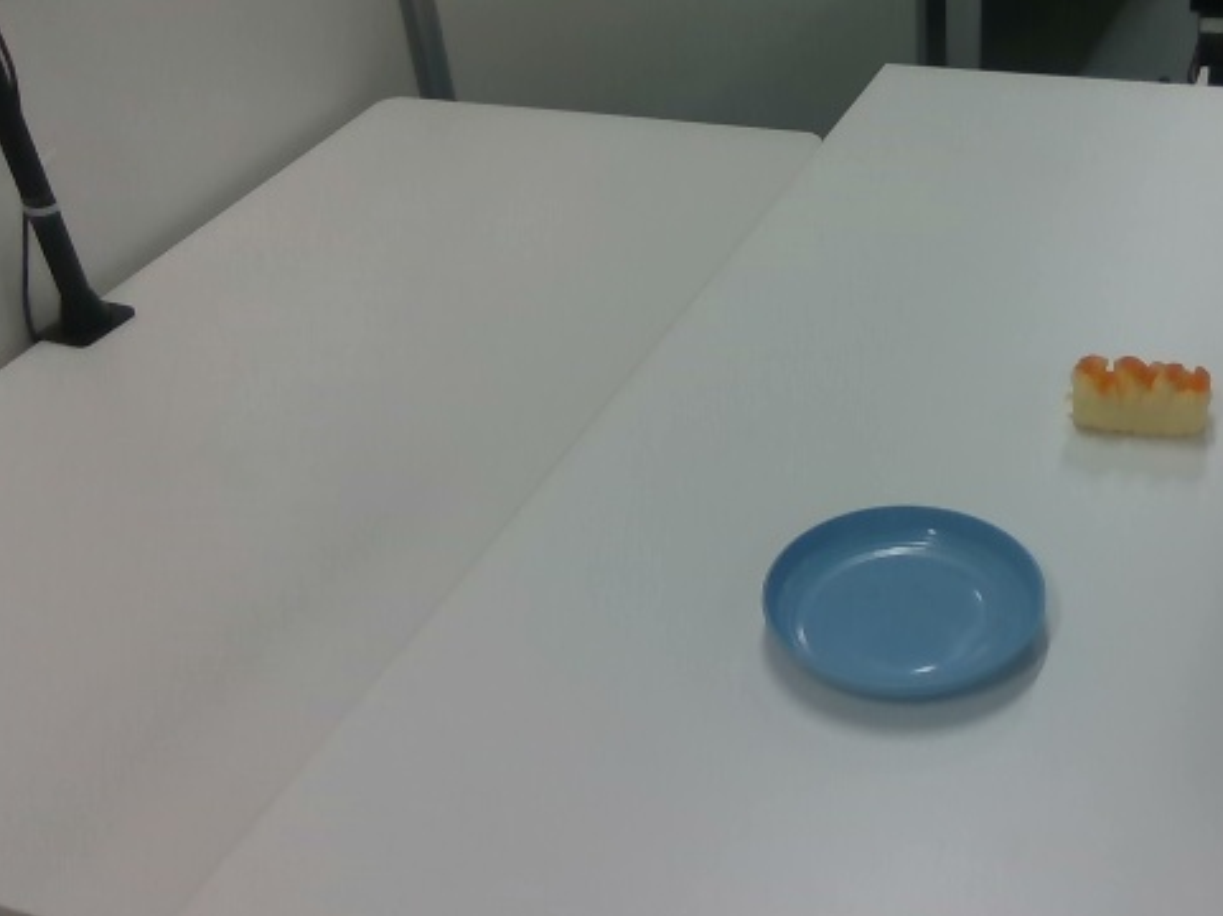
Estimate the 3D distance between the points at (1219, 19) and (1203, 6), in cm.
2.3
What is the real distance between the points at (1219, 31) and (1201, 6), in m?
0.03
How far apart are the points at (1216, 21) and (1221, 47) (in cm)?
1.7
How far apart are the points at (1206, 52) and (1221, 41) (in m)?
0.01
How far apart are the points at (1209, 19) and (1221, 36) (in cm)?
1.4
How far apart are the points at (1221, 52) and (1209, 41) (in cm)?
1.1
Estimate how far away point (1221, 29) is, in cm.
98.3
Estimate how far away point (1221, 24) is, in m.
0.98
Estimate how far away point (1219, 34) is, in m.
0.99
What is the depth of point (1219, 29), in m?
0.98
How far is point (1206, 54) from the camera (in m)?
1.00
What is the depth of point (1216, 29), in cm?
98.7
